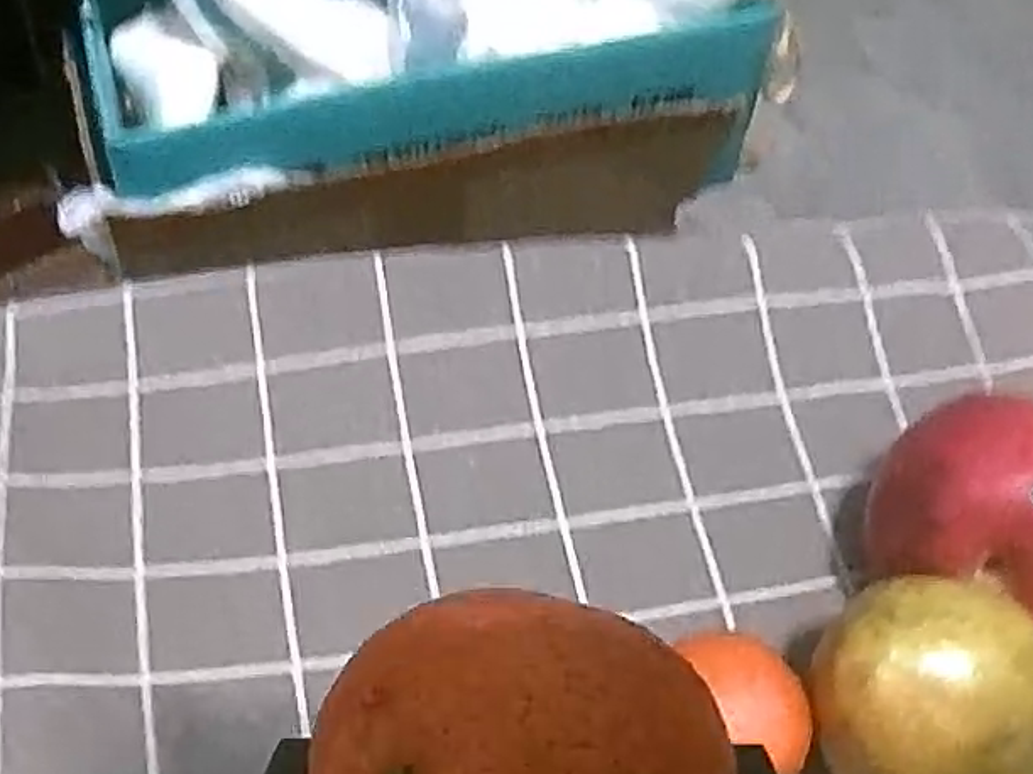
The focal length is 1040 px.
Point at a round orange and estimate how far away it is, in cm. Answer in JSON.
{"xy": [759, 690], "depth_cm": 23.8}
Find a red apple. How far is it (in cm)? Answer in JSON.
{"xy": [994, 484], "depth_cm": 24.9}
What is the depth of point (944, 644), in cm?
22.4
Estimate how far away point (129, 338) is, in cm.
31.1
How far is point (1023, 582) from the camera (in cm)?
25.1
